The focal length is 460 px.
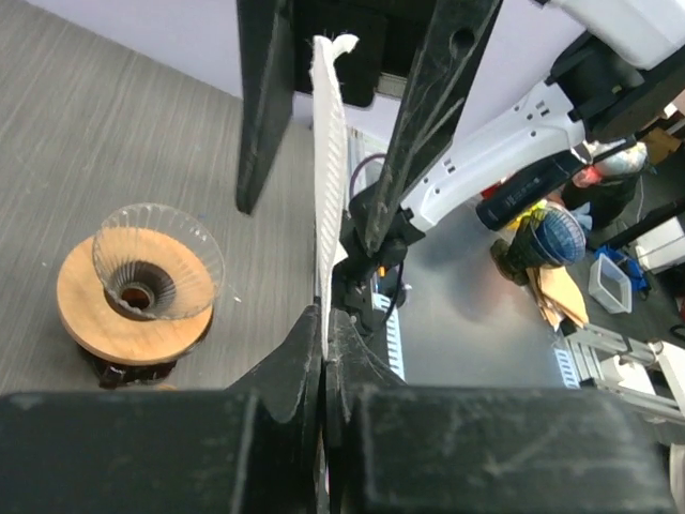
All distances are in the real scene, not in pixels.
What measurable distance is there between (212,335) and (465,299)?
0.426 m

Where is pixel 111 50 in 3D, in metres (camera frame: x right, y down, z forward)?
(-0.320, -0.285, 0.629)

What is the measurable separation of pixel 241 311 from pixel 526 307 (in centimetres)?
53.9

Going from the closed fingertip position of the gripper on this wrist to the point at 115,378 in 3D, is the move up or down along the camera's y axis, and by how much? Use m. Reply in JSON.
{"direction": "down", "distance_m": 0.076}

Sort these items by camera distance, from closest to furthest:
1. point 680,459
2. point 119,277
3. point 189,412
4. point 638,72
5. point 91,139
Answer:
1. point 189,412
2. point 119,277
3. point 638,72
4. point 91,139
5. point 680,459

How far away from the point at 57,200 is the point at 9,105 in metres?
0.134

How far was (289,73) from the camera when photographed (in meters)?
0.193

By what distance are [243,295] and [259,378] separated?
45.9cm

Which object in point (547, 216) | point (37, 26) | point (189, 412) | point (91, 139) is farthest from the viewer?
point (547, 216)

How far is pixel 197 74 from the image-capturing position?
0.695 metres

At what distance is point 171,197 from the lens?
1.819 feet

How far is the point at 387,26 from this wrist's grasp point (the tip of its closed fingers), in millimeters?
126

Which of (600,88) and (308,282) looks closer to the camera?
(600,88)

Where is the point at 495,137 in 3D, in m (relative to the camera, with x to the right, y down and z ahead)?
(0.160, -0.125, 0.489)

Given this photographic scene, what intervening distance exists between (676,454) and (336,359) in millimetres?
1155

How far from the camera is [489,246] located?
0.874m

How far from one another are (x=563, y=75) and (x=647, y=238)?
373.6cm

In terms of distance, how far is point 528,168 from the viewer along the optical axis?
82.8 centimetres

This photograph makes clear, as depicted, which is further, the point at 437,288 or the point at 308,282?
the point at 437,288

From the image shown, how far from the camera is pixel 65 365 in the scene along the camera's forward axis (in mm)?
396

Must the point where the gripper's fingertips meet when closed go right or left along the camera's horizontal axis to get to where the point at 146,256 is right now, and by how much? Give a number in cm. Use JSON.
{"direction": "left", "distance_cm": 15.6}

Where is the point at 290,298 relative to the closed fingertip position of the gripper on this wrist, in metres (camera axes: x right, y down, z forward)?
(-0.058, 0.032, 0.418)

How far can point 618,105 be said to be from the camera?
1.404ft

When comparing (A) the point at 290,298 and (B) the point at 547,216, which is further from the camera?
(B) the point at 547,216

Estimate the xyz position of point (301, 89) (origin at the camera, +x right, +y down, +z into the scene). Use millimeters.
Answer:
(-20, -80, 221)

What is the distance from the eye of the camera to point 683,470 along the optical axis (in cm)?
91.8

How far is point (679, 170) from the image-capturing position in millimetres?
4421
